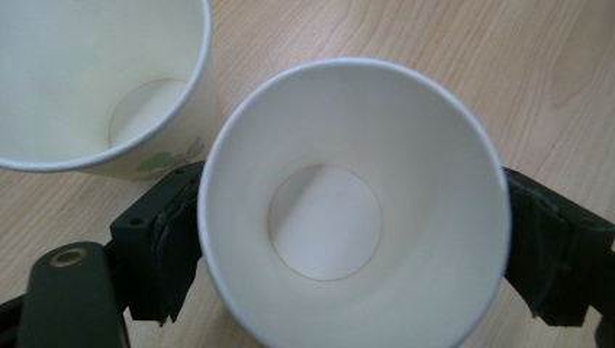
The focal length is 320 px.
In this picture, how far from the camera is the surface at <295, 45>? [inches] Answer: 6.7 in
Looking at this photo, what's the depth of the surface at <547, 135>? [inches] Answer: 6.7 in
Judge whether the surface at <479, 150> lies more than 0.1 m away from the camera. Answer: No
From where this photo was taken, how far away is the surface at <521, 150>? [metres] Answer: 0.168 m
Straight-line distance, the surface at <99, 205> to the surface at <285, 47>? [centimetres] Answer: 12.0 cm
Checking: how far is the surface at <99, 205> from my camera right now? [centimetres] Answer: 14.4 cm
